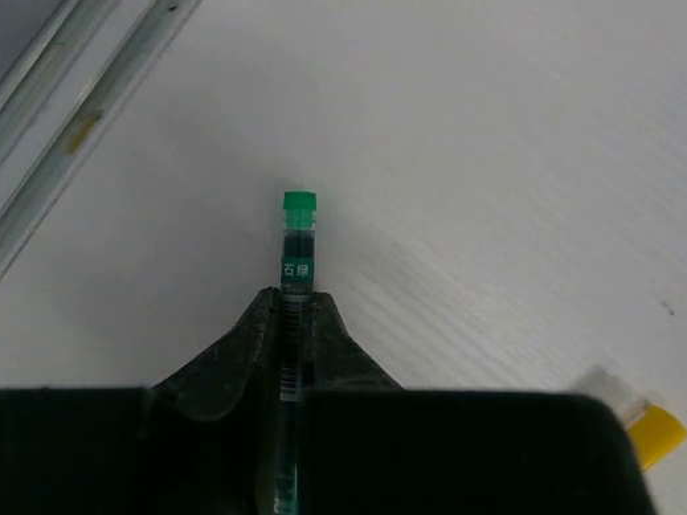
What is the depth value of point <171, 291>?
Roughly 6.0 inches from the viewpoint.
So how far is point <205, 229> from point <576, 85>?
Best guess: 4.7 inches.
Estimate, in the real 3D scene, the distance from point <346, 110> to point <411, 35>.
Around 1.2 inches.
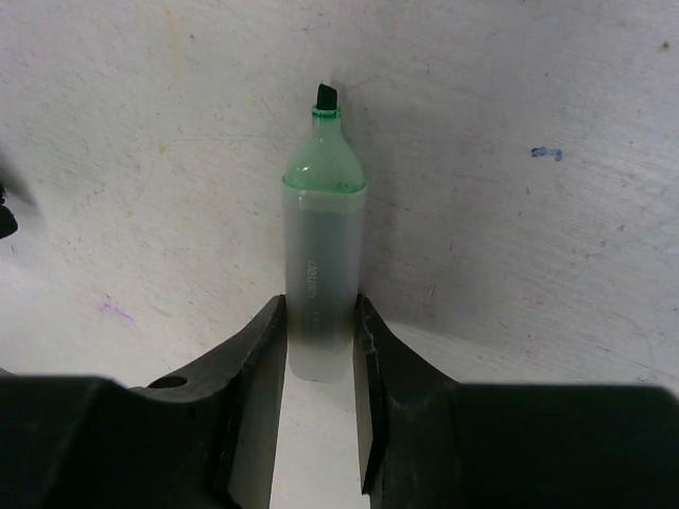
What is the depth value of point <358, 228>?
Roughly 4.8 inches from the viewpoint.
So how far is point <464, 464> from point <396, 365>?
Best guess: 2.2 inches.
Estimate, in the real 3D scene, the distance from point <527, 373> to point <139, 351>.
Around 8.4 inches.
